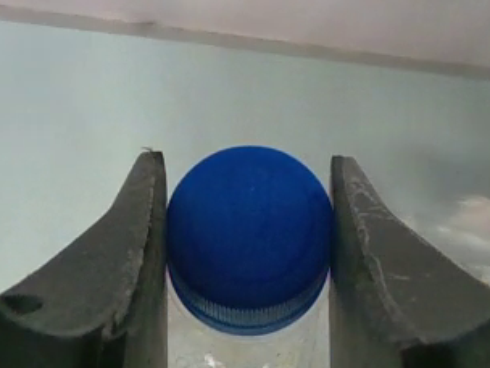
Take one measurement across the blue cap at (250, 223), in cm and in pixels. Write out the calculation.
Real span ≈ 3.3 cm
Edge pixels: (244, 331), (255, 146)
Apparent span = √((255 - 244)² + (331 - 146)²) = 185 px
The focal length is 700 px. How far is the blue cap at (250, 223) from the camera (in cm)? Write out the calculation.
Distance from the camera = focal length × real span / apparent span = 700 × 3.3 / 185 = 12.5 cm
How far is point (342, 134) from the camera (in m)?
0.663
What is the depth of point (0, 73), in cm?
60.8
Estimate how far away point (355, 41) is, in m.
0.732
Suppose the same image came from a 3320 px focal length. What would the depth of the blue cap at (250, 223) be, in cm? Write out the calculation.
Distance from the camera = focal length × real span / apparent span = 3320 × 3.3 / 185 = 59.2 cm
